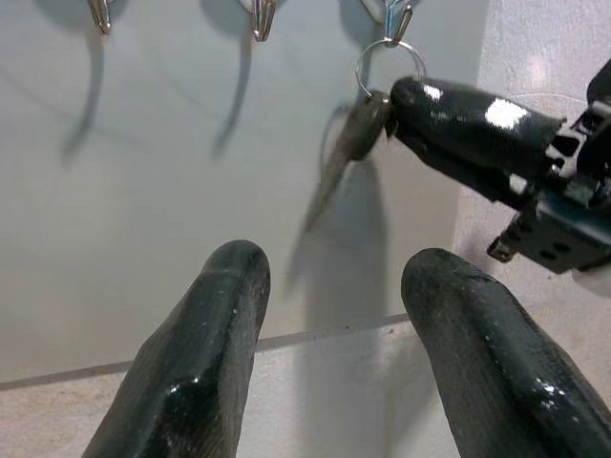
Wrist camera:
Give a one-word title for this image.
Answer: Hanging
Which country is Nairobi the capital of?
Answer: Kenya
From where this photo was taken, how far away is the surface at (157, 248) (inches)?
Answer: 7.4 in
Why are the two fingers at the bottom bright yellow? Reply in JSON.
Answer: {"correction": "The two fingers at the bottom are black, not bright yellow."}
how about the key at pixel (345, 142), is it farther than 3.3 in from the camera
Answer: Yes
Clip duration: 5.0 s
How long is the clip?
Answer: 5.0 s
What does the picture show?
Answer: A black robotic gripper is next to a key on a ring hanging from a metal hook, with two more dark fingers in the foreground.
